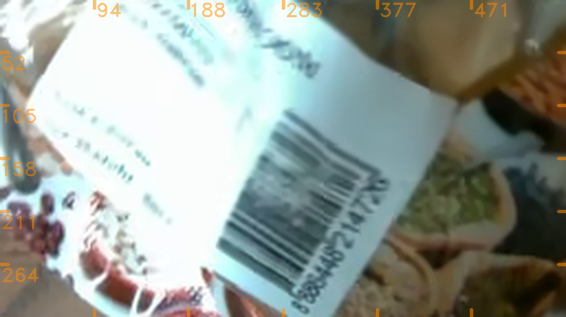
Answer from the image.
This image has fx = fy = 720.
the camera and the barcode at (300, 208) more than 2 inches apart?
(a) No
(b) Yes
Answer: b
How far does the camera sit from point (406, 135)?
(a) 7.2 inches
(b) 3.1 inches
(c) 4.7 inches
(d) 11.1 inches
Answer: b
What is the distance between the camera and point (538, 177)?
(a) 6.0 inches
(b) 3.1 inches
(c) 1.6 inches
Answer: b
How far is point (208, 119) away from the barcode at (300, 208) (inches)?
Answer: 0.6 inches.
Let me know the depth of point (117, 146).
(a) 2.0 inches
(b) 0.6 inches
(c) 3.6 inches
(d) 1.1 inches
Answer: c
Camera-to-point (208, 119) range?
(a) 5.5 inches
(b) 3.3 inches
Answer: b
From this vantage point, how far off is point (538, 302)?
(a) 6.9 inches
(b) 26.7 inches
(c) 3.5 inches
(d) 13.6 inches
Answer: c
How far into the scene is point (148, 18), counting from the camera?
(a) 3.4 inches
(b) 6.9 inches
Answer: a
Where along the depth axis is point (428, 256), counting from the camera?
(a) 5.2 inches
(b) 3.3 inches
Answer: b
